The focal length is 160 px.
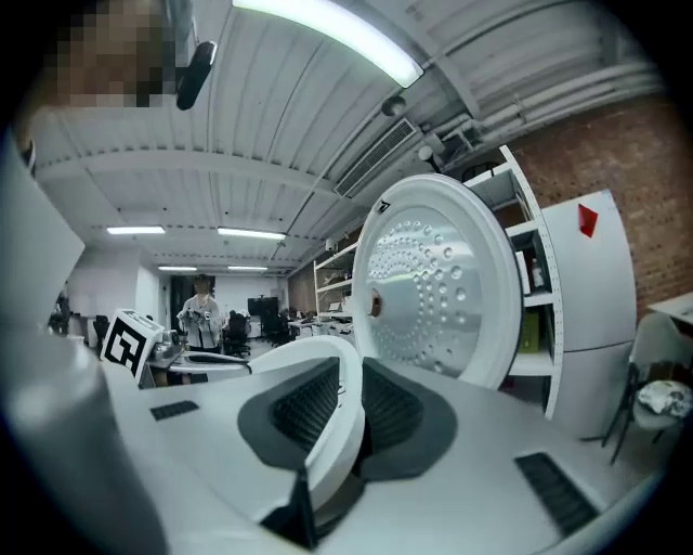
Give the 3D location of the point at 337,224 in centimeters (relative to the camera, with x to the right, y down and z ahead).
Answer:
(-28.7, -117.4, 343.4)

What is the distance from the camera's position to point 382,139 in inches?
51.06

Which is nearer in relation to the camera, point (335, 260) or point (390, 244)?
point (390, 244)

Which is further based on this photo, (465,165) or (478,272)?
(465,165)

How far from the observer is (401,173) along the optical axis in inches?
65.59

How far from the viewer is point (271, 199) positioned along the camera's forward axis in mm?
2314

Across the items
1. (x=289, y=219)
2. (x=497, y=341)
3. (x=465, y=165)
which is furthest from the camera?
(x=289, y=219)

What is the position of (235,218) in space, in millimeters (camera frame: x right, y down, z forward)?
(-2142, -1126, 2564)

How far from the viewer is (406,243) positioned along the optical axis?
6.97 inches

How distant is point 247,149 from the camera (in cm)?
134.6

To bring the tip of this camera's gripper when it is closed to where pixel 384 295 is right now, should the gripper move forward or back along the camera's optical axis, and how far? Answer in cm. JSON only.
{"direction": "forward", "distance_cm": 11.5}

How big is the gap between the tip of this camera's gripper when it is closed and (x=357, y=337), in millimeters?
182

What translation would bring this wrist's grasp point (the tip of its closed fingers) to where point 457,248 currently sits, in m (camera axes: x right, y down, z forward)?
(0.090, -0.076, 0.006)

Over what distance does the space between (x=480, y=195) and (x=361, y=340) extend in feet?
4.76

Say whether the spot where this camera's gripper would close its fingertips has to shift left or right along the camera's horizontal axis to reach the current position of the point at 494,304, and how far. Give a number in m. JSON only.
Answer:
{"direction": "right", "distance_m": 0.090}

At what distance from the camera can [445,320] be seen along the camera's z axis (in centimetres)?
12.4

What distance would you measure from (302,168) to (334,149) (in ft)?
1.62

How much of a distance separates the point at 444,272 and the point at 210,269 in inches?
227.48

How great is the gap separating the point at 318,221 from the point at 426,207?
334.9 centimetres

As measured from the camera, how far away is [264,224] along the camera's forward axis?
118.48 inches

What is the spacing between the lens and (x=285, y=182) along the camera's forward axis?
70.09 inches

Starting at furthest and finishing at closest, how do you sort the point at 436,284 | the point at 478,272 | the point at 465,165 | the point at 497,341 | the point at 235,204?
the point at 235,204
the point at 465,165
the point at 436,284
the point at 478,272
the point at 497,341

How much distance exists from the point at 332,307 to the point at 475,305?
9.157 feet

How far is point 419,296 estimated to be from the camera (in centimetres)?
15.7

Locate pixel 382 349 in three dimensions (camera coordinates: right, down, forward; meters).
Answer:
(0.046, 0.102, 0.221)

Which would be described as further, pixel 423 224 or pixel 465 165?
pixel 465 165

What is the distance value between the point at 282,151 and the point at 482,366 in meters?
2.25
